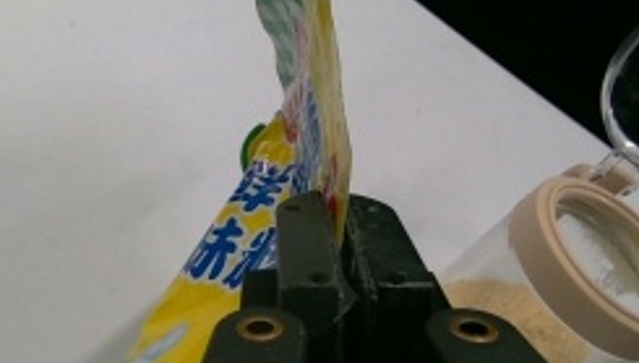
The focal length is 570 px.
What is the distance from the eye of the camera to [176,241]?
0.254 m

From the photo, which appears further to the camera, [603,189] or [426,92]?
[426,92]

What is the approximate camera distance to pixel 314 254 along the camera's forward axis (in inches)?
3.49

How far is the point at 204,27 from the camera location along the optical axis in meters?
0.370

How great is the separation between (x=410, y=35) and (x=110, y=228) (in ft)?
1.093

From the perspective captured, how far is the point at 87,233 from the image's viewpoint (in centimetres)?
23.5

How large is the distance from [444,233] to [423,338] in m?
0.275

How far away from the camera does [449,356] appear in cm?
6.9

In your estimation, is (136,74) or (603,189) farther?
(136,74)

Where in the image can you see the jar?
[606, 278]

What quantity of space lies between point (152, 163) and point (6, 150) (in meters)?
0.066

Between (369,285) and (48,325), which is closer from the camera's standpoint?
(369,285)

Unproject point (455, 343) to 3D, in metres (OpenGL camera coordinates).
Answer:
(0.017, -0.021, -0.072)

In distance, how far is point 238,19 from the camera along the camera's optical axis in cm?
39.4

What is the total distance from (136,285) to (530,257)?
158mm

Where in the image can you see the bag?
(296, 126)

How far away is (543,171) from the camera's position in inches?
17.55

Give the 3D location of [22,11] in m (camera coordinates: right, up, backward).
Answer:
(-0.163, 0.093, -0.306)

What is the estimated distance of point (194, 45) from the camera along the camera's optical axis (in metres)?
0.354
